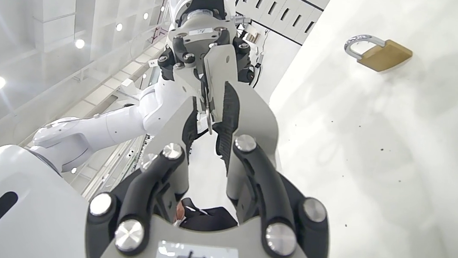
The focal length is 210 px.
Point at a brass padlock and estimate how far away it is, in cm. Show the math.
Pixel: (387, 54)
Endpoints: (350, 38), (399, 63)
Size in pixels = sqrt((399 - 350)**2 + (63 - 38)**2) = 55 px
Physical size ~ 6.3 cm
Distance from the camera = focal length * physical size / size in pixels = 210 * 6.3 / 55 = 24.1 cm
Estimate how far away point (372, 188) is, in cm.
20.4
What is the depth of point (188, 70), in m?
0.175
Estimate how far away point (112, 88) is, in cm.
587.7
